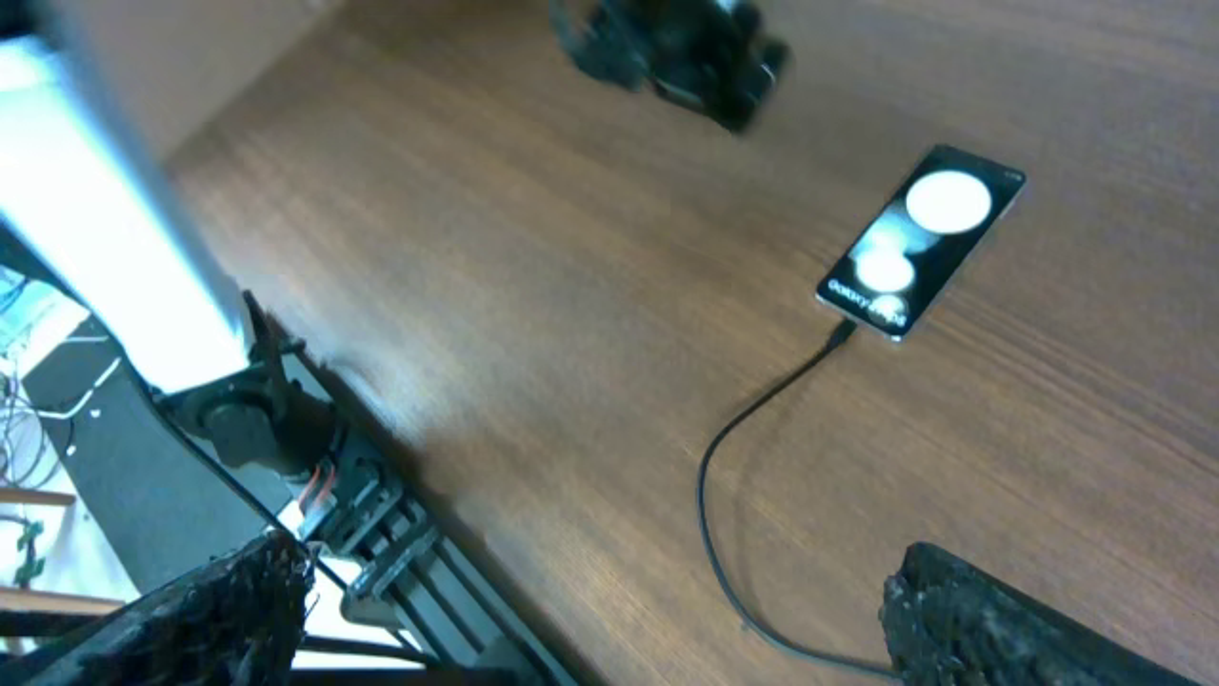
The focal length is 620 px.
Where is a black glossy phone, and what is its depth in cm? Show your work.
Location: (882, 284)
Opposite edges: (883, 206), (958, 265)
Size in the image = sqrt((958 - 883)^2 + (265 - 206)^2) = 95 px
Real size ≈ 7.1 cm
Distance = focal length * real size / size in the image = 620 * 7.1 / 95 = 46.3 cm
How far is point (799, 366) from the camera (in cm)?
43.5
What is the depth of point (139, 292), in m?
0.297
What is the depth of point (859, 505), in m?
0.383
